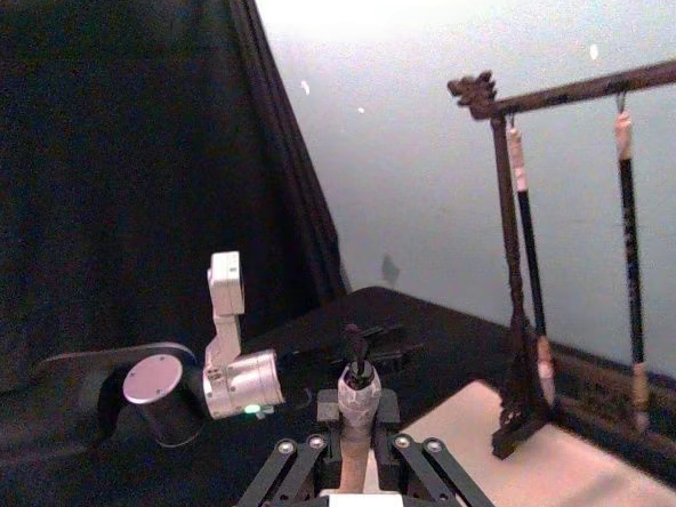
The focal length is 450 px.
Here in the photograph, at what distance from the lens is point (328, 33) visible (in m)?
0.820

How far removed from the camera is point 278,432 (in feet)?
1.949

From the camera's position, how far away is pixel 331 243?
3.642ft

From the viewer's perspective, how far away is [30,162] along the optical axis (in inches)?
31.81

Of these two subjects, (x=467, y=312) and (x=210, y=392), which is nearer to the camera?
(x=210, y=392)

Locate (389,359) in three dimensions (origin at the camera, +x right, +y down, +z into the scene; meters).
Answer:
(0.050, 0.101, 0.428)

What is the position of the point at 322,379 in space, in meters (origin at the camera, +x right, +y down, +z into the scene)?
(-0.016, 0.134, 0.475)

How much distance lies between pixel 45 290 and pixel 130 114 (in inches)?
14.82

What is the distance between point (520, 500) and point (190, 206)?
0.809m

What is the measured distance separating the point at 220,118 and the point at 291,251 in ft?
1.131

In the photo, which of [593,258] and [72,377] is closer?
[72,377]

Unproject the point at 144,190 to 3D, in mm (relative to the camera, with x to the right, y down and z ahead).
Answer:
(-395, -129, 913)

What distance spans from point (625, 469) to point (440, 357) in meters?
0.284

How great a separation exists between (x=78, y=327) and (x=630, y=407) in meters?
0.894

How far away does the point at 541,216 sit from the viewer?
1.893 ft

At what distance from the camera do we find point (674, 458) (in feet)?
1.134

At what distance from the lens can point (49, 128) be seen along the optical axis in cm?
82.2

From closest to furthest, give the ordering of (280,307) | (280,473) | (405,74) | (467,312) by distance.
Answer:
(280,473) → (405,74) → (467,312) → (280,307)

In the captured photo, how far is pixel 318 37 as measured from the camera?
85.3cm

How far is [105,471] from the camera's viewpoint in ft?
2.017

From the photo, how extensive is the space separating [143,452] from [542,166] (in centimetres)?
66.2

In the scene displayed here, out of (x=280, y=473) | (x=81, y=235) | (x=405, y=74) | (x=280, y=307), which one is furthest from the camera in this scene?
(x=280, y=307)

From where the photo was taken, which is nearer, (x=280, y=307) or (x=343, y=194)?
(x=343, y=194)
